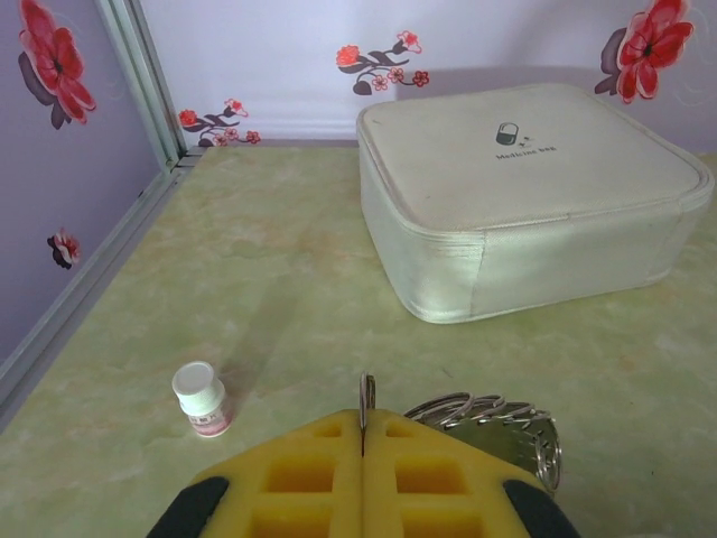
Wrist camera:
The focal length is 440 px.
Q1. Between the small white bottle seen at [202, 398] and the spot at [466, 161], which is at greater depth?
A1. The spot at [466, 161]

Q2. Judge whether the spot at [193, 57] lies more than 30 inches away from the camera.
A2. No

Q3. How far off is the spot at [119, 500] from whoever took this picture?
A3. 10.5 inches

